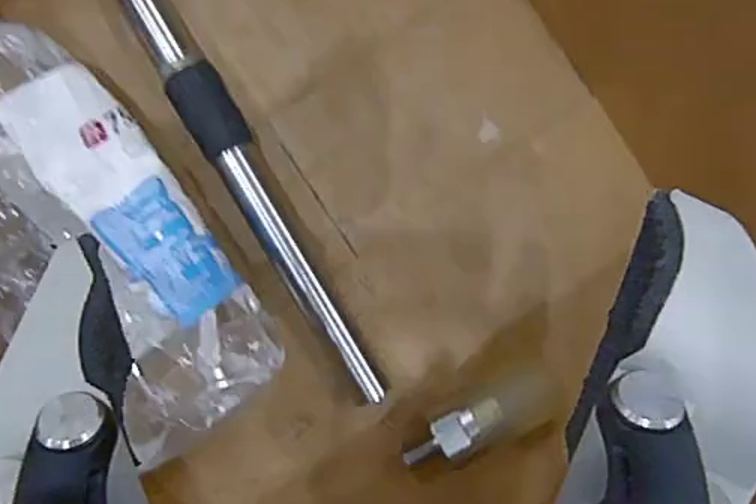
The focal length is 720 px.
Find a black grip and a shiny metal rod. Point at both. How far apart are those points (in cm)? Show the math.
Black grip: pixel (197, 92), depth ≈ 25.3 cm
Shiny metal rod: pixel (156, 26), depth ≈ 25.4 cm
Difference across the image ≈ 2.8 cm
Depth difference = 25.4 - 25.3 = 0.1 cm
Distance = √(difference across the image² + depth difference²) = √(2.8² + 0.1²) = 2.8 cm
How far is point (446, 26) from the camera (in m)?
0.28
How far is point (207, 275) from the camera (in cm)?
23.3
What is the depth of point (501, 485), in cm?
27.9
